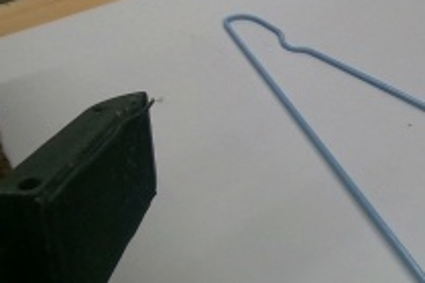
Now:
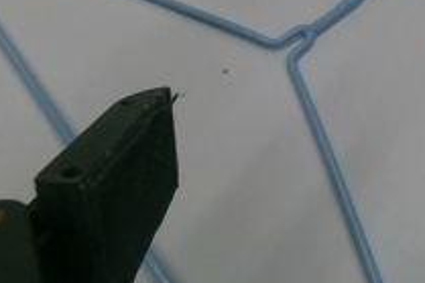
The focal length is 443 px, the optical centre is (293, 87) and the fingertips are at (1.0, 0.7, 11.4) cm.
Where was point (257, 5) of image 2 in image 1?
out of view
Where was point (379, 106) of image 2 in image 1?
out of view
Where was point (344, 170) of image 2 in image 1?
out of view
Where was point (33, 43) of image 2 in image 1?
[289, 90]
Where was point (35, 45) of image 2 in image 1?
[290, 91]
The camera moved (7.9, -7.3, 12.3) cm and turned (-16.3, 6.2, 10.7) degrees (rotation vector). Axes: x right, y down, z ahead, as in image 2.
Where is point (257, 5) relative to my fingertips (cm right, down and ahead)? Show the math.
In image 1: out of view, so can't triangulate
Estimated depth ≈ 23.1 cm
Right of the camera = (x - centre x) × depth / focal length = (257 - 293) × 23.1 / 443 = -1.9 cm
Down from the camera = (y - centre y) × depth / focal length = (5 - 87) × 23.1 / 443 = -4.3 cm
Offset = (right, down, depth) - fingertips = (-1.9, -4.3, 23.1) - (1.0, 0.7, 11.4) = (-2.9, -5.0, 11.7) cm
Between the fingers? no
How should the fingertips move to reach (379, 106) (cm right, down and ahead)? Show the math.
In image 1: out of view, so can't triangulate
Estimated depth ≈ 20.0 cm
Right of the camera = (x - centre x) × depth / focal length = (379 - 293) × 20.0 / 443 = 3.9 cm
Down from the camera = (y - centre y) × depth / focal length = (106 - 87) × 20.0 / 443 = 0.9 cm
Offset = (right, down, depth) - fingertips = (3.9, 0.9, 20.0) - (1.0, 0.7, 11.4) = (2.9, 0.2, 8.6) cm
Between the fingers? no
